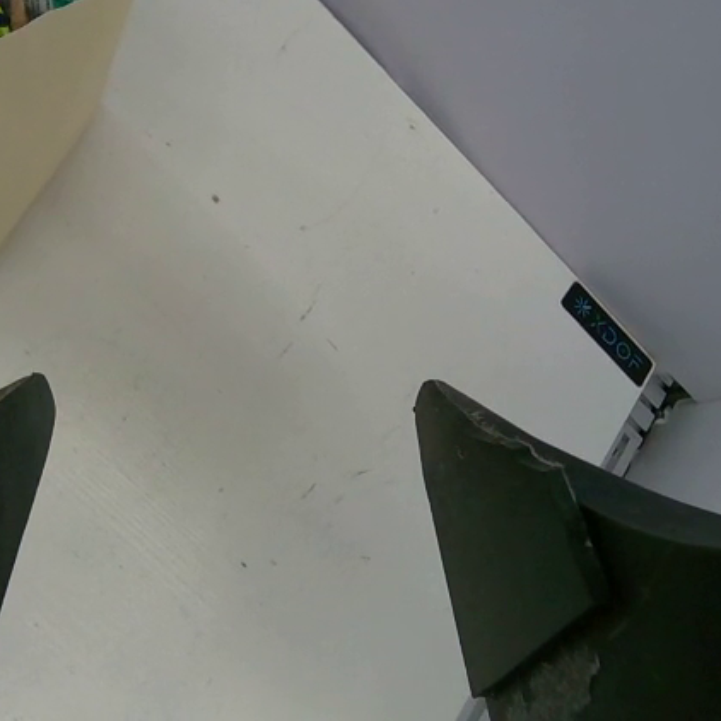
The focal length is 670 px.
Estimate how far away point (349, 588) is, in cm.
47.2
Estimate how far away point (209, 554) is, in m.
0.447
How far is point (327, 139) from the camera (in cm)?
56.8
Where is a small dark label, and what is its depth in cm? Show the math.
Pixel: (581, 306)
Edge pixels: (569, 292), (647, 376)
Size in the image = sqrt((647 - 569)^2 + (376 - 292)^2) = 115 px
Physical size ≈ 11.0 cm
Distance = focal length * physical size / size in the image = 670 * 11.0 / 115 = 64.1 cm
